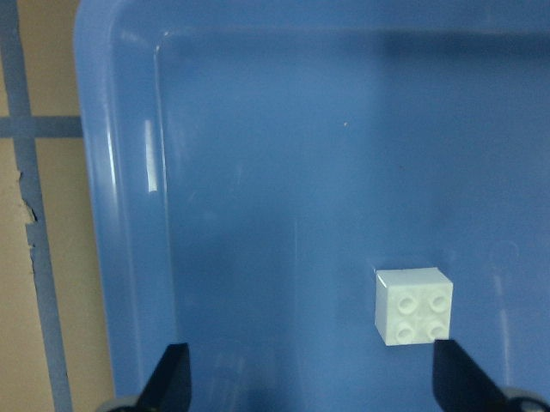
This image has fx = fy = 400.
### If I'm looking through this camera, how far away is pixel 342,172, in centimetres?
19.6 cm

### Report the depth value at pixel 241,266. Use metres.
0.205 m

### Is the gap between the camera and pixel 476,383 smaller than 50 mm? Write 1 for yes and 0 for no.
0

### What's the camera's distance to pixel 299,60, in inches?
7.2 in

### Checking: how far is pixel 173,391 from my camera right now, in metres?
0.122 m

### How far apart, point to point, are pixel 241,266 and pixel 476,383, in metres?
0.120 m

